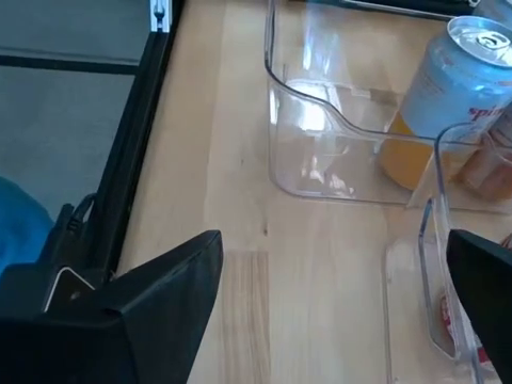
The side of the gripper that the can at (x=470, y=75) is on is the right.
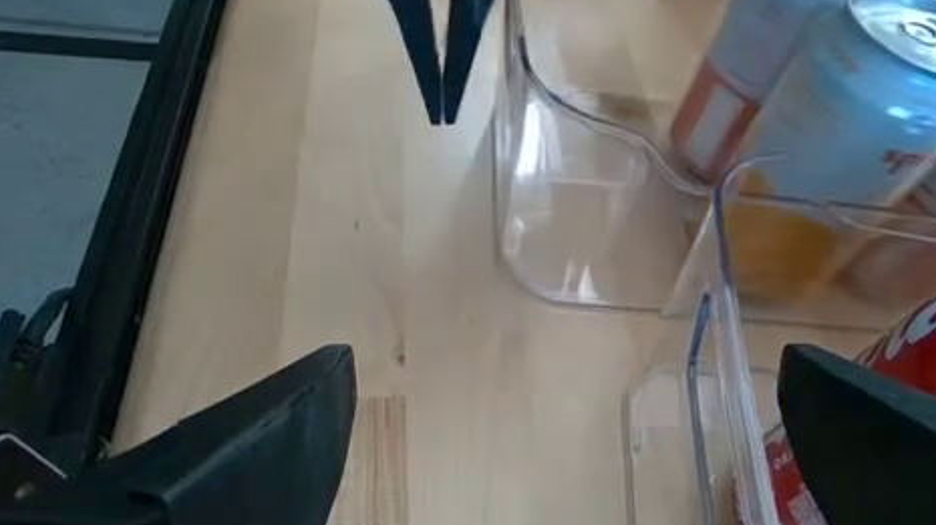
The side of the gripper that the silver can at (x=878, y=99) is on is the right.
